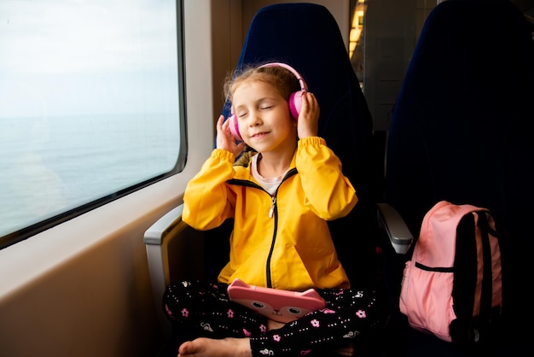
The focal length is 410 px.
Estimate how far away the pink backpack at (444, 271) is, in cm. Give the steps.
Endpoints: (450, 202), (450, 342)
True size ≈ 36.8 cm
Size in the image = 342 − 202 = 140 px
Depth = focal length × true size ÷ size in the image = 410 × 36.8 ÷ 140 = 107.8 cm
